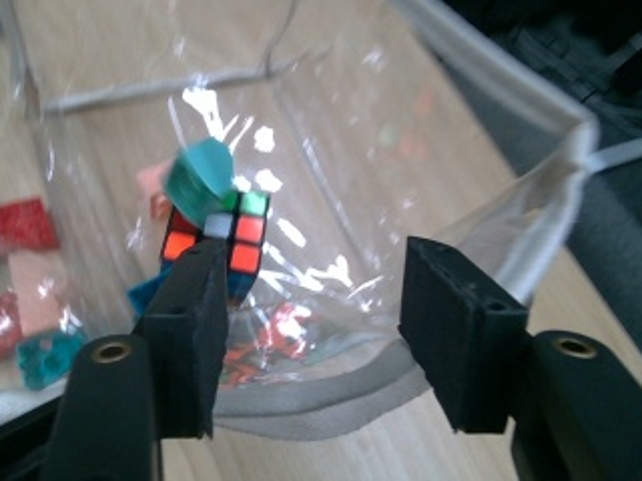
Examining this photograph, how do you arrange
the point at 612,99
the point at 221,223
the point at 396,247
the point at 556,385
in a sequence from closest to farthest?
the point at 556,385
the point at 221,223
the point at 396,247
the point at 612,99

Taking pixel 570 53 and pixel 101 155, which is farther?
pixel 570 53

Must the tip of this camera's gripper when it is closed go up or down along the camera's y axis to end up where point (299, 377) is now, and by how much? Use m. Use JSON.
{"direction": "down", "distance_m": 0.083}

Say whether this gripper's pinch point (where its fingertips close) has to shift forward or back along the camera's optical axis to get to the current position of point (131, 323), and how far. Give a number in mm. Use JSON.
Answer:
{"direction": "forward", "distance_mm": 152}

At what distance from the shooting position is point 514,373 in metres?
0.07

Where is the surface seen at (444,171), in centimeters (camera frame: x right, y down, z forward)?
(11.1, -6.3, 40.8)

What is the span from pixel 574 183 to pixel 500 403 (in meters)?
0.08

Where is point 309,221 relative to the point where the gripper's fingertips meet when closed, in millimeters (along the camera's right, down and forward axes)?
(-7, -21, 226)

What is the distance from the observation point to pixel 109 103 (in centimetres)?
32.2

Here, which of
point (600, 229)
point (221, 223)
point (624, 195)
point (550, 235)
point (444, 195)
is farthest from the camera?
point (624, 195)

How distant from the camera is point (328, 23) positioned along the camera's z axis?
44.3 cm

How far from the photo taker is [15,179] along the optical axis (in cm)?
27.6

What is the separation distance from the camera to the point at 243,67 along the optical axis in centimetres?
38.1

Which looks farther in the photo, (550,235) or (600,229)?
(600,229)

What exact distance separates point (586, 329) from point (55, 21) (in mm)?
513

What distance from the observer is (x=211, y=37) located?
0.39 metres

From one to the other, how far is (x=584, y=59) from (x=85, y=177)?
1.99 metres

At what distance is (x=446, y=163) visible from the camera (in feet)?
1.36

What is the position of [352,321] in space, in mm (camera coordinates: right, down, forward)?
(21, 58, 314)

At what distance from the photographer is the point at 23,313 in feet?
0.72

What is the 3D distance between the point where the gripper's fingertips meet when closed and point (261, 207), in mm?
156

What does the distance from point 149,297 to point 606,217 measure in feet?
5.13

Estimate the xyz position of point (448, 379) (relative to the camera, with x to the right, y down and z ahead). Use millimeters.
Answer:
(23, 25, 81)

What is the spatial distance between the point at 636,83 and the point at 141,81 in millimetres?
1944

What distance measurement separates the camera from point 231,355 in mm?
276

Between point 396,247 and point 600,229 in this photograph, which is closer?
point 396,247

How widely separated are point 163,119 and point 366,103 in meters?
0.19
